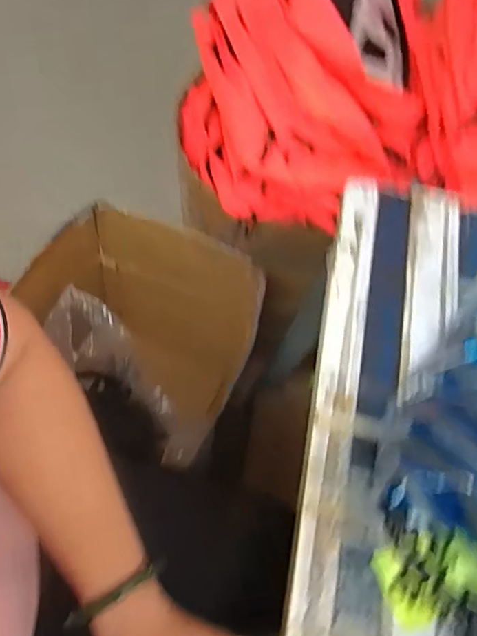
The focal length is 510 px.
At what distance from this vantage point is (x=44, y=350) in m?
0.313

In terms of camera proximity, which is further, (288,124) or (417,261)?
(288,124)

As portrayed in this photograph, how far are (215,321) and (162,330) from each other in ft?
0.431

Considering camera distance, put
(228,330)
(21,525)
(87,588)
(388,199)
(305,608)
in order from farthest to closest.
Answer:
1. (228,330)
2. (388,199)
3. (305,608)
4. (21,525)
5. (87,588)

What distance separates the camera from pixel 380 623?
41.9cm

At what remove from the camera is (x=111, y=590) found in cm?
27.8

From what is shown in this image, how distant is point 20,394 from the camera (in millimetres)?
298

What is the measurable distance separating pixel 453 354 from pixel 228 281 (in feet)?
2.249

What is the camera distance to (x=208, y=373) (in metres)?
1.266

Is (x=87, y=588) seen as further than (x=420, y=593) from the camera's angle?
No

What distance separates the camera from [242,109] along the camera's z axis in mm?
825

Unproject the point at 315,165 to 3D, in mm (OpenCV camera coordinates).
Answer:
(99, -221, 811)

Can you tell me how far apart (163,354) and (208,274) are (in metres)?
0.247

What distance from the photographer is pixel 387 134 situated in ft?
2.754

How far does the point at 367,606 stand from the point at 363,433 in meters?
0.148

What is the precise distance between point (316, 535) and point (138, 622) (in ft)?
0.689

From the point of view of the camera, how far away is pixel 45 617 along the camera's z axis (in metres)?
0.431

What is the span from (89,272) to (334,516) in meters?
0.835

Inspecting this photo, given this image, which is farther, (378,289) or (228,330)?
(228,330)

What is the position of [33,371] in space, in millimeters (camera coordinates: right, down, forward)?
(-133, 35, 303)

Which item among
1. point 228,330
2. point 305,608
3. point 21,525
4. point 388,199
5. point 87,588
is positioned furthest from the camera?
point 228,330

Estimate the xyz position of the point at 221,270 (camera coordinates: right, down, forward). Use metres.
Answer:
(-0.055, -0.098, 1.130)

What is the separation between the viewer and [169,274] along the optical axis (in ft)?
3.738
